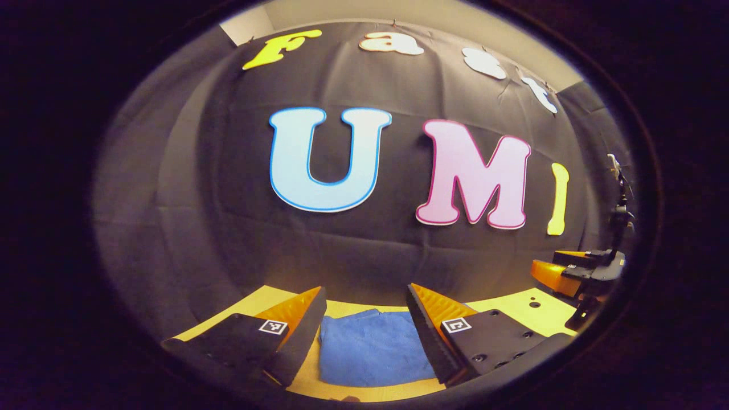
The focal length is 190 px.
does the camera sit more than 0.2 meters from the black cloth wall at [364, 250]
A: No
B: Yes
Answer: B
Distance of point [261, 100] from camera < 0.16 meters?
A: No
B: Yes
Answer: A
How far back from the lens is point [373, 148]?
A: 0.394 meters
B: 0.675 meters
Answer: A
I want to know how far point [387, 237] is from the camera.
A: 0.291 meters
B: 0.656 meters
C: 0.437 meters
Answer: C
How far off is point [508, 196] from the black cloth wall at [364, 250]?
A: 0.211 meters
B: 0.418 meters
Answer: B
